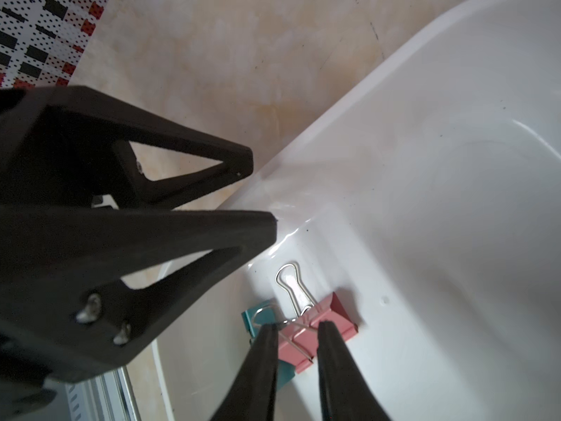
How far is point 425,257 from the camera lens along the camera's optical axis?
130mm

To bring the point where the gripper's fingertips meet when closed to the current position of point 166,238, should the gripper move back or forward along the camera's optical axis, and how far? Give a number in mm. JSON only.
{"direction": "back", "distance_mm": 22}

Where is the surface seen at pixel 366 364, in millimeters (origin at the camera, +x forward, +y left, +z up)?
(144, -53, -89)

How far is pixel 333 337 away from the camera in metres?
0.085

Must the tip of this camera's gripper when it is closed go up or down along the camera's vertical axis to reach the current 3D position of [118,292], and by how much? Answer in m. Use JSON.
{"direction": "up", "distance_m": 0.023}

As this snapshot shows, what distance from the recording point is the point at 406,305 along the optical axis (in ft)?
0.439

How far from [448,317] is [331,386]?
9.5 centimetres

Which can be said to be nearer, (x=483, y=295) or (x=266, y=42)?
(x=483, y=295)

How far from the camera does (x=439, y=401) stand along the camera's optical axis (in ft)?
0.404

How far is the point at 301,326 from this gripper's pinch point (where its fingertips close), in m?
0.053

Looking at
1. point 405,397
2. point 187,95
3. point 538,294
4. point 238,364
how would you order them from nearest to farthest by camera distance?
point 538,294 → point 405,397 → point 238,364 → point 187,95

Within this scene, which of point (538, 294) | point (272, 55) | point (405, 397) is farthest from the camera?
point (272, 55)

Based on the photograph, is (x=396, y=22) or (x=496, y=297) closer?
(x=496, y=297)

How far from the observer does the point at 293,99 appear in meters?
0.186

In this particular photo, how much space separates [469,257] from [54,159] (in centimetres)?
19.0

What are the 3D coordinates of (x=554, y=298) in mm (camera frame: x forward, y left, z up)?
(102, -128, -38)

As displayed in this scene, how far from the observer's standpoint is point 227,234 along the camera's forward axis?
8.8 cm

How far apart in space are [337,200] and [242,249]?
8.5cm

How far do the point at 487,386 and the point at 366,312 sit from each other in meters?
0.064

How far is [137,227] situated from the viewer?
0.071m

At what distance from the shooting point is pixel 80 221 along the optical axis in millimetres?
65

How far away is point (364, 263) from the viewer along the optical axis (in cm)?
14.8

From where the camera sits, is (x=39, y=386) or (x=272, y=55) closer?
(x=39, y=386)

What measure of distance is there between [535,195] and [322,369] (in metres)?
0.127

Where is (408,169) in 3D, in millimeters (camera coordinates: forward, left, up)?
(138, -77, 23)

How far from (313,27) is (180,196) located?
0.157 meters

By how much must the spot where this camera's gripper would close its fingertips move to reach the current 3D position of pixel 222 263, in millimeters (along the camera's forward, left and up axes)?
(4, 30, 29)
